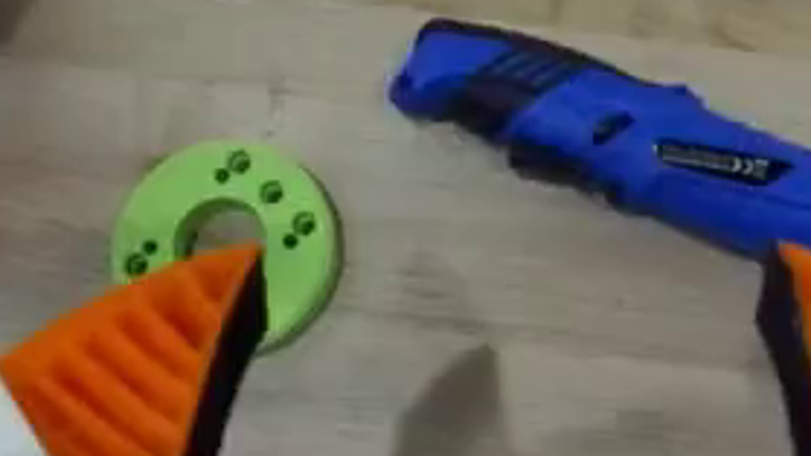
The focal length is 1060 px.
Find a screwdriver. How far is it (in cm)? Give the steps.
Position in the image: (646, 158)
Opposite edges: (640, 212), (688, 87)
Apparent span = √((688 - 640)² + (212 - 87)²) = 134 px
Real span ≈ 5.3 cm
Distance = focal length × real span / apparent span = 1060 × 5.3 / 134 = 41.9 cm
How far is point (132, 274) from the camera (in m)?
0.422
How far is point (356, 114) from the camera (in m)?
0.447
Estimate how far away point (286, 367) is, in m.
0.423
